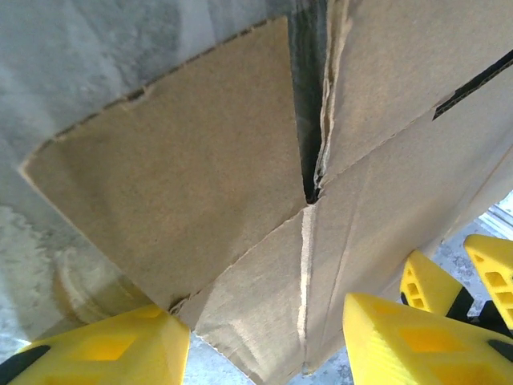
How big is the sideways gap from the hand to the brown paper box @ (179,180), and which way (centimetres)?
left by 1.6 centimetres
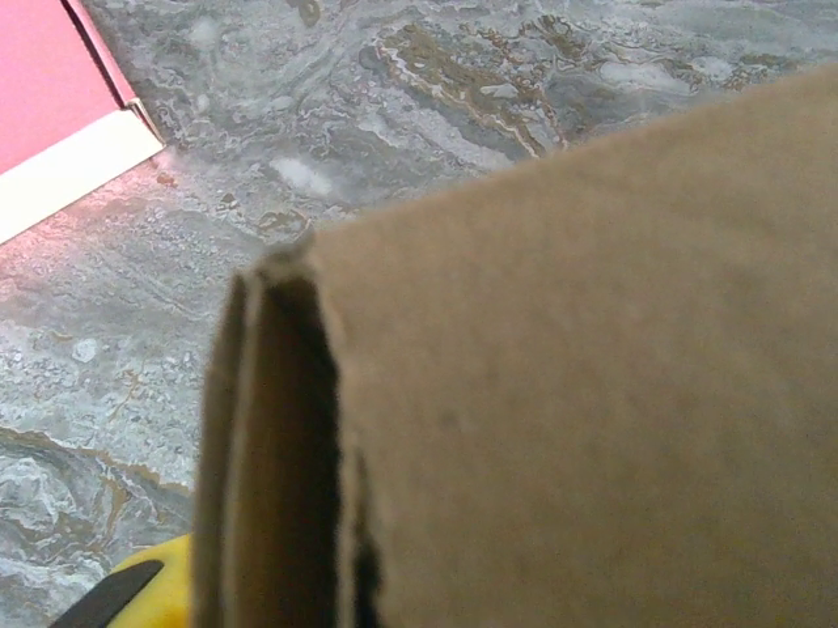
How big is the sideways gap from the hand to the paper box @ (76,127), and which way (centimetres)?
left by 14.8 centimetres
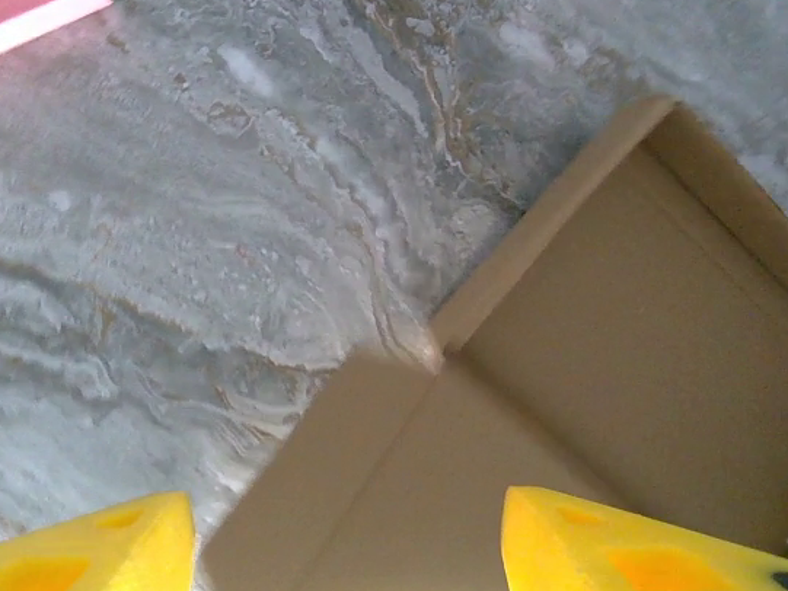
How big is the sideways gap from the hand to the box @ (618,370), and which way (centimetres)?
right by 16.6 centimetres
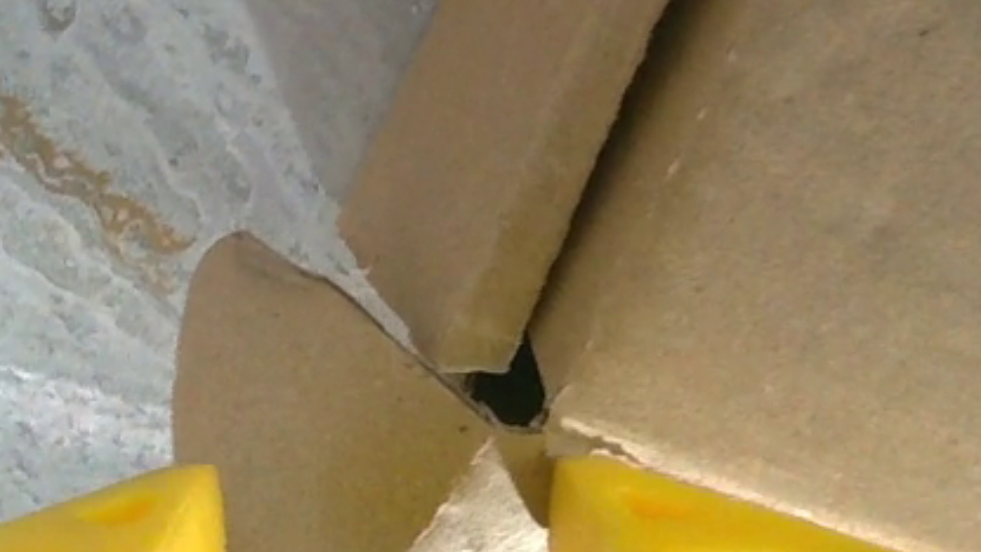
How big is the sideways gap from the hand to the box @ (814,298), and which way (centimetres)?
right by 4.6 centimetres
